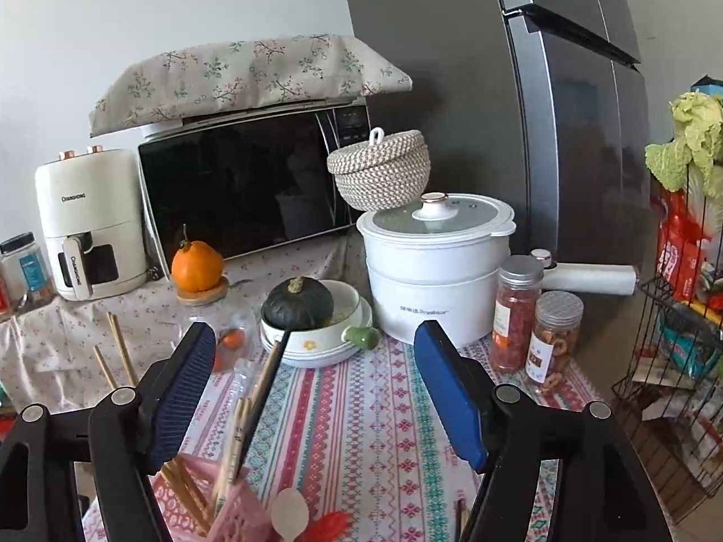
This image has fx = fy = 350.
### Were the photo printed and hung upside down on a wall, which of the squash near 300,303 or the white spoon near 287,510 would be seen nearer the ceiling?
the white spoon

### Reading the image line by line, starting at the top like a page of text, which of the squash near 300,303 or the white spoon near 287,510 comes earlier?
the squash

